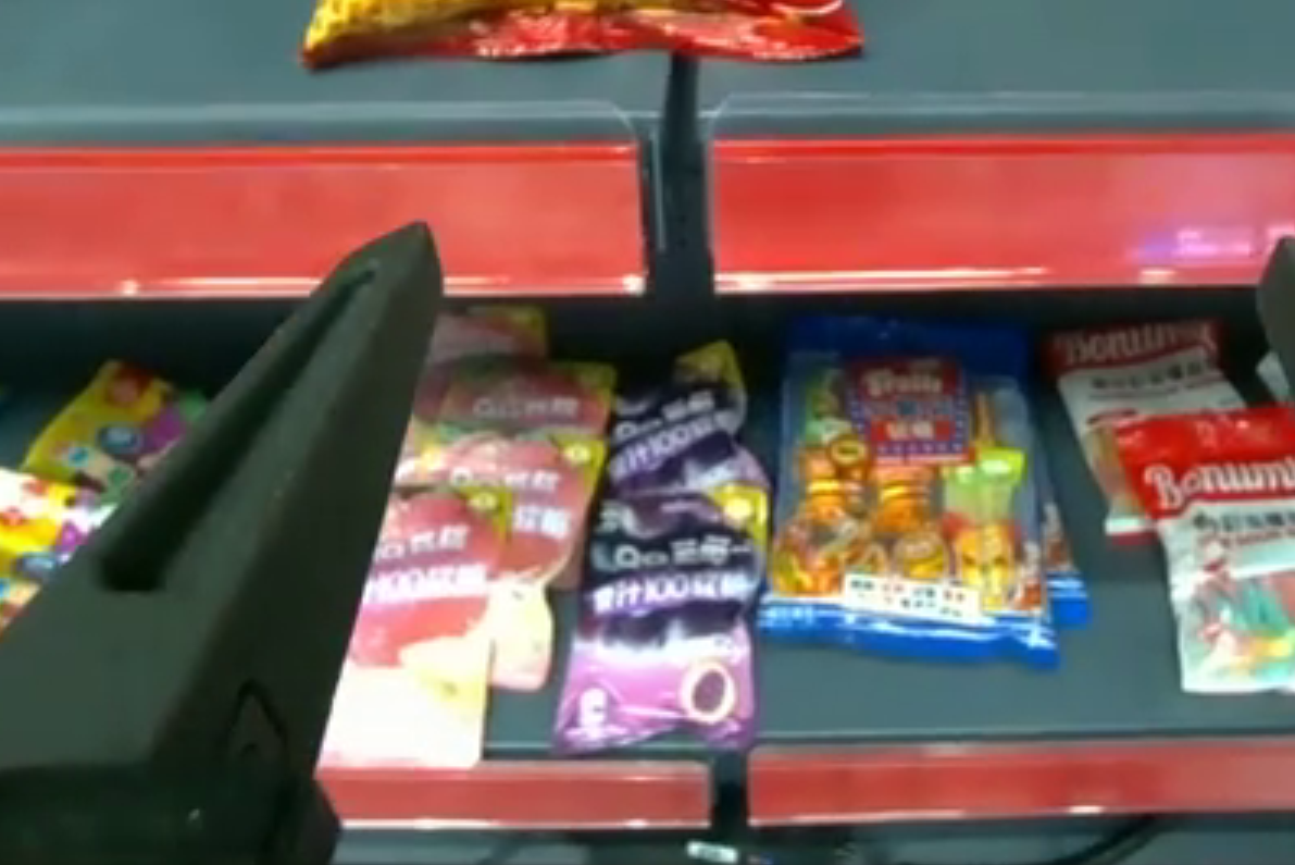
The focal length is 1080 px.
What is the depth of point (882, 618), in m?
0.49
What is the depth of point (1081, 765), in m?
0.48
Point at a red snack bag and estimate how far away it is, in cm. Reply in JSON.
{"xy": [1224, 478], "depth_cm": 54.1}
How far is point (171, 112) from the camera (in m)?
0.24
